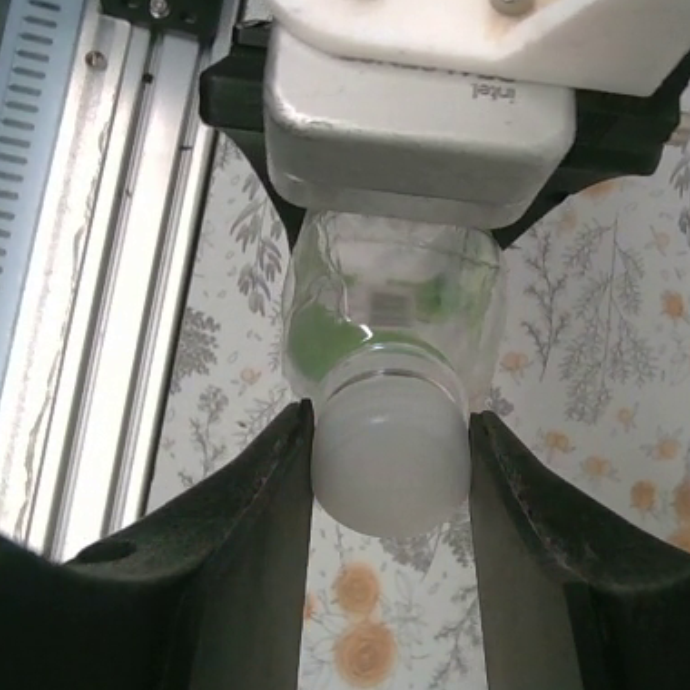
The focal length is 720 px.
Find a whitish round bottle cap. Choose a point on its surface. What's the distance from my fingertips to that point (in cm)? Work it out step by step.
Where the fingertips would meet: at (392, 423), depth ≈ 14.9 cm
Whitish round bottle cap: at (391, 443), depth ≈ 13.7 cm
Ahead = object depth − fingertip depth = 13.7 − 14.9 = -1.2 cm
Right of the fingertips ≈ 0.0 cm
Down from the fingertips ≈ 0.2 cm
Distance = √(ahead² + right² + down²) = √((-1.2)² + 0.0² + 0.2²) = 1.2 cm
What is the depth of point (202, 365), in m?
0.443
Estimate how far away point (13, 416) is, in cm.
41.5
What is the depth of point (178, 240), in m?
0.445
